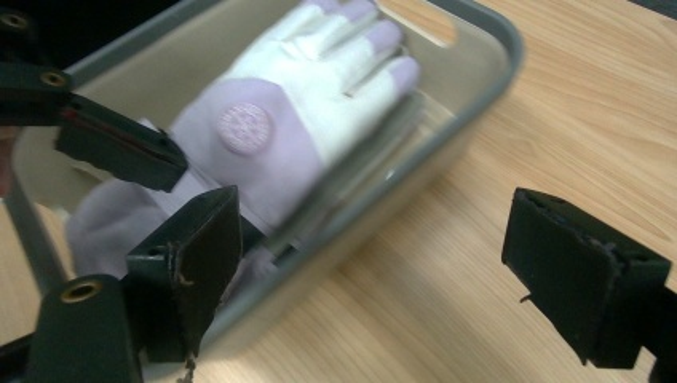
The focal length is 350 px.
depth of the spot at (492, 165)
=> 251mm
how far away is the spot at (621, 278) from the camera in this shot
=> 63mm
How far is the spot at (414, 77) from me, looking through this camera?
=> 221mm
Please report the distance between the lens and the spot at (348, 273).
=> 227mm
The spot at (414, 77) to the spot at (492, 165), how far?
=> 89mm
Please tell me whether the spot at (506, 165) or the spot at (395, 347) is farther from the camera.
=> the spot at (506, 165)
